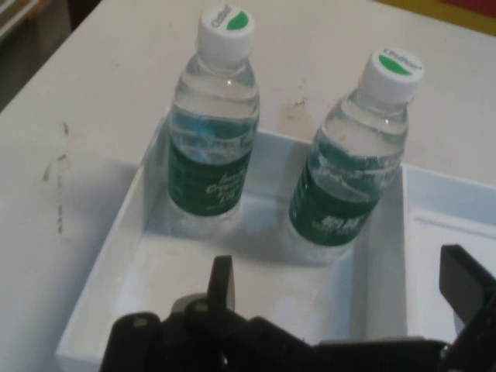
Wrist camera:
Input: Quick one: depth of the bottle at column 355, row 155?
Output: Looks like 11.5in.
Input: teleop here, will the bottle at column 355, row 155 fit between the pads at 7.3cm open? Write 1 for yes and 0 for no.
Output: 1
